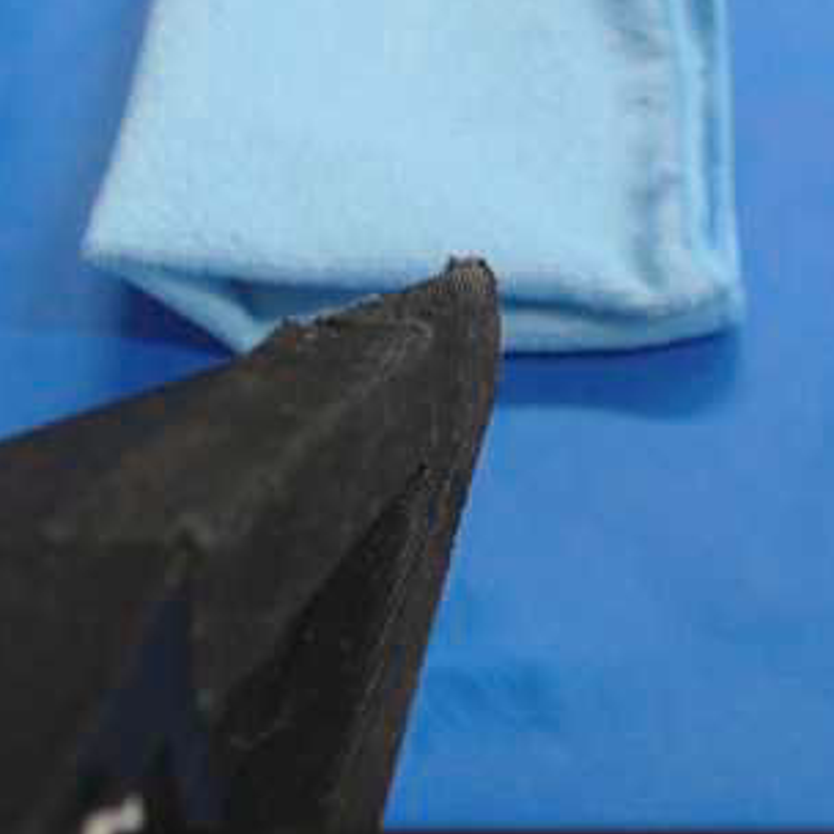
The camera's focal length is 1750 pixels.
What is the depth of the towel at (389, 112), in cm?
42.5
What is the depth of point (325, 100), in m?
0.410
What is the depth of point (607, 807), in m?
0.322
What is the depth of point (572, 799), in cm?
32.2
